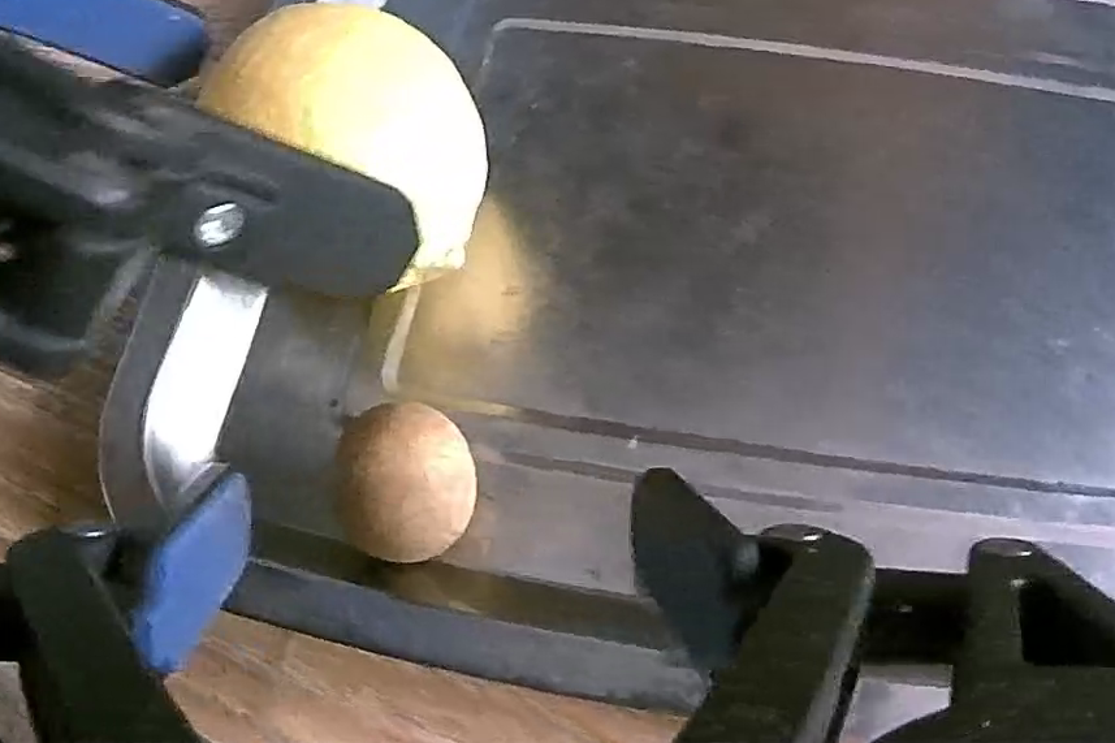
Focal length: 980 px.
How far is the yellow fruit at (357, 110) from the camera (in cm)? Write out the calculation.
Real size: about 5.7 cm
Edge pixels: (258, 21), (475, 217)
Apparent size = sqrt((475 - 258)^2 + (217 - 21)^2) = 292 px
Distance from the camera = focal length * real size / apparent size = 980 * 5.7 / 292 = 19.1 cm
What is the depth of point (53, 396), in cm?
21.3
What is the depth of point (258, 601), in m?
0.165
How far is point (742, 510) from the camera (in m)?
0.170
